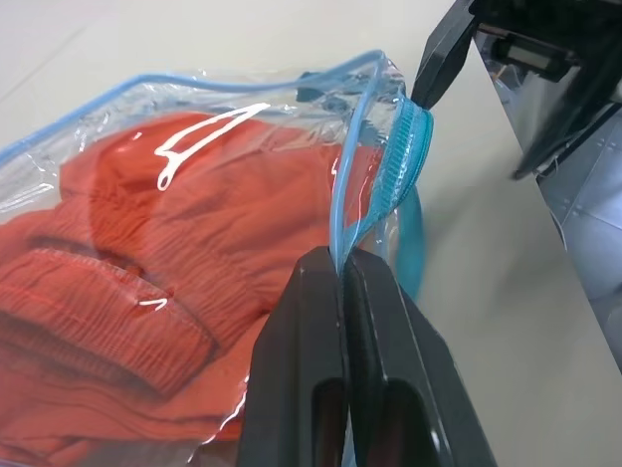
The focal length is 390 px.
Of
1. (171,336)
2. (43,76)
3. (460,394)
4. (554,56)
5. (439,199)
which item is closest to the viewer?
(460,394)

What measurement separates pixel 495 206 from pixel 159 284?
7.84 inches

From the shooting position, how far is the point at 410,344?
0.063 metres

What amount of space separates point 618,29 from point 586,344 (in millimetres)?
139

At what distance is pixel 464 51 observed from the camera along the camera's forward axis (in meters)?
0.184

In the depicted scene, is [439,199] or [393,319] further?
[439,199]

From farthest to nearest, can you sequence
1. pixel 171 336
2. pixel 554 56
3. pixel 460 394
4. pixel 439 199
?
1. pixel 439 199
2. pixel 554 56
3. pixel 171 336
4. pixel 460 394

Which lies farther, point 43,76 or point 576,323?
point 43,76

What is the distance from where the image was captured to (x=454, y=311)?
19.5 centimetres

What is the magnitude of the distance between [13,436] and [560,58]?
262 millimetres

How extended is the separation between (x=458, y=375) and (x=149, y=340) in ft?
0.321

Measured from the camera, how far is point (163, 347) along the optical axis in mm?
124

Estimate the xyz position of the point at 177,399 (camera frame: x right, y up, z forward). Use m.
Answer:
(-0.042, -0.053, 0.122)

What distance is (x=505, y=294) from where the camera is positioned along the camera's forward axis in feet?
0.662

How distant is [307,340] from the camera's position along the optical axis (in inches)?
2.39

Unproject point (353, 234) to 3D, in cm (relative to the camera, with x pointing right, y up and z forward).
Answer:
(1.0, 0.0, 9.4)

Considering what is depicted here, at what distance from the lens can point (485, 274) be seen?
20.9 centimetres

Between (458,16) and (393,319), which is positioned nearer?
(393,319)

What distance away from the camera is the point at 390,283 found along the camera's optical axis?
0.245 ft

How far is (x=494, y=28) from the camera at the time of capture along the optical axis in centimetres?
17.7

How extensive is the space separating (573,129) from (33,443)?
0.253 metres

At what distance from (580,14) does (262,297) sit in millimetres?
170

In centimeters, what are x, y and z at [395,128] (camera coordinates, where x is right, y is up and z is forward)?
(2.5, 3.1, 11.7)
